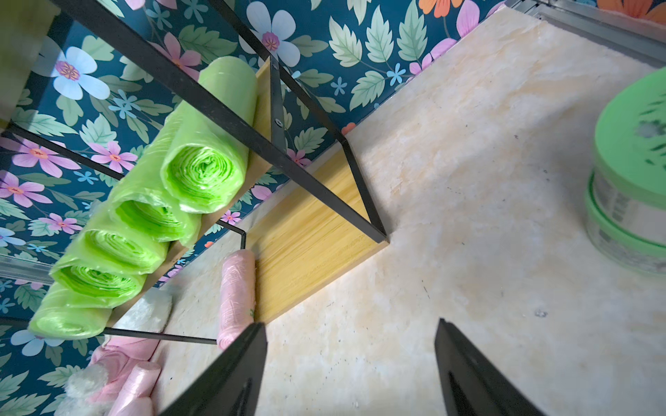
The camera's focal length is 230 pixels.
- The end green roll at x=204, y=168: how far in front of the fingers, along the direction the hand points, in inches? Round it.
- 3 inches
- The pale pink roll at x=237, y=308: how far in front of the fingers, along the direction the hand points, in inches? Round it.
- 7 inches
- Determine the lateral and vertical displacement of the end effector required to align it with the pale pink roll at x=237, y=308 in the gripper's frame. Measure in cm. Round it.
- Left by 15 centimetres and down by 18 centimetres
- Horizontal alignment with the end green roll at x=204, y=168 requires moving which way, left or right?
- Left
